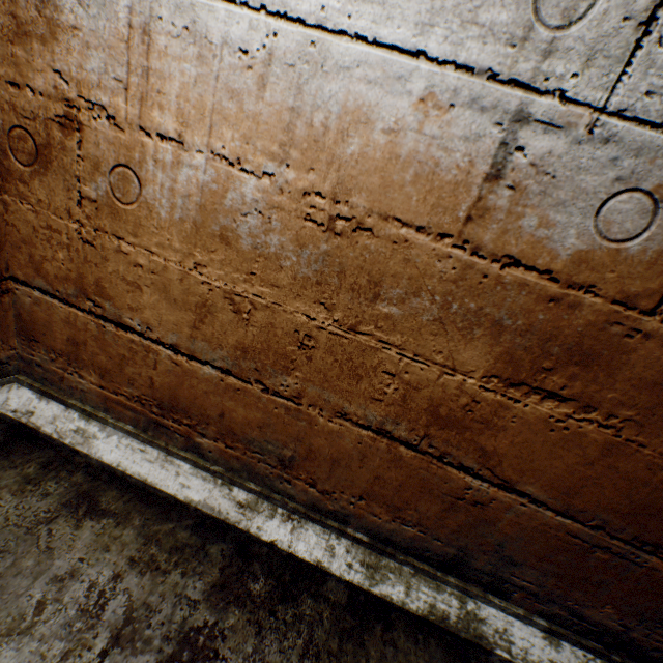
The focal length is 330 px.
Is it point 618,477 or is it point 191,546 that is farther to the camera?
point 191,546

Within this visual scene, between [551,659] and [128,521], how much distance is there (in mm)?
1580

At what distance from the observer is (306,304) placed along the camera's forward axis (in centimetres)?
100

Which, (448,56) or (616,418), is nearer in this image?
(448,56)

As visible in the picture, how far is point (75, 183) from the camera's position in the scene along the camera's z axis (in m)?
1.05

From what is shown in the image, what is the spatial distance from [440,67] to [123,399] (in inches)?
58.9

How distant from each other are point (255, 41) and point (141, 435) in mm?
1381

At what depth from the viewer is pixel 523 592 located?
1168 mm

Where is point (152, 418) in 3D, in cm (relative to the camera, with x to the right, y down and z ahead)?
(-71, 35, 133)

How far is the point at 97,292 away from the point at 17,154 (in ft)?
1.57

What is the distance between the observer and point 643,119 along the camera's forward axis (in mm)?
676

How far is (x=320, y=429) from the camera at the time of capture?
1143 millimetres

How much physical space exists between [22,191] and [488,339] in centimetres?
155

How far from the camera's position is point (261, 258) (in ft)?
3.22

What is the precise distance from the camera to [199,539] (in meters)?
1.23

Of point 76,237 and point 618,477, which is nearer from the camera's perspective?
point 618,477

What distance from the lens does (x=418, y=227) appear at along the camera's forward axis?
0.85 meters

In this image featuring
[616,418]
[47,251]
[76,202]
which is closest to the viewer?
[616,418]

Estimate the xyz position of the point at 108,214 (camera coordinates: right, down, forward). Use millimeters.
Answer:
(-712, -372, 1058)

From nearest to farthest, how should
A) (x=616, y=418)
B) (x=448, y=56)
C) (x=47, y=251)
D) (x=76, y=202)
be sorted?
(x=448, y=56) < (x=616, y=418) < (x=76, y=202) < (x=47, y=251)

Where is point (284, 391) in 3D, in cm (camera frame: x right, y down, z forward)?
(-16, 20, 112)

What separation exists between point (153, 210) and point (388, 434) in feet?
3.34

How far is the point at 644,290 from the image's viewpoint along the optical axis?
775mm
